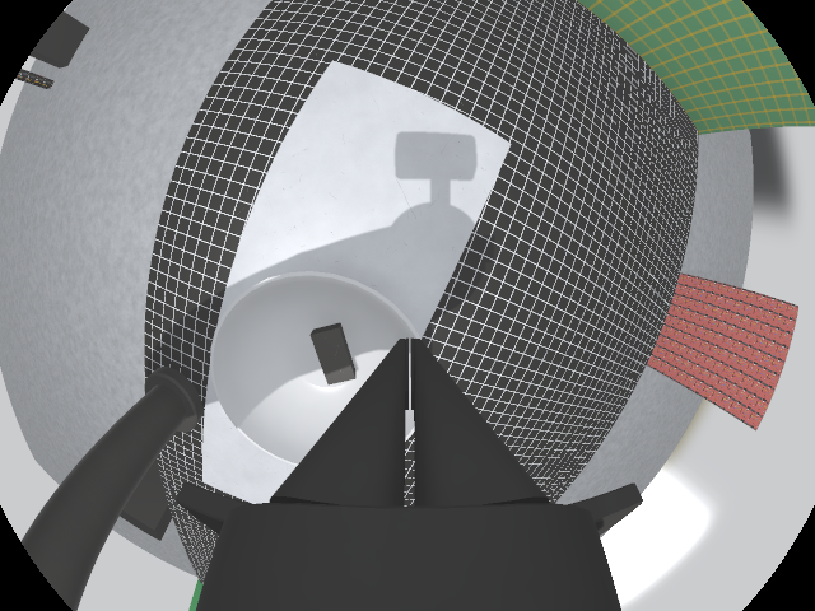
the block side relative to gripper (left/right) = left
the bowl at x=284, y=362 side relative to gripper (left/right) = left
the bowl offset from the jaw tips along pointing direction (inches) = 5.0
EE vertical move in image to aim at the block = down
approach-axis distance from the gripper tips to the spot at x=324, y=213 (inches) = 6.9
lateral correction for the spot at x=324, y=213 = left
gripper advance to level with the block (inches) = 4.9
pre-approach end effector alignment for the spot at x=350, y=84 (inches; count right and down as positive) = -2.4, -6.3
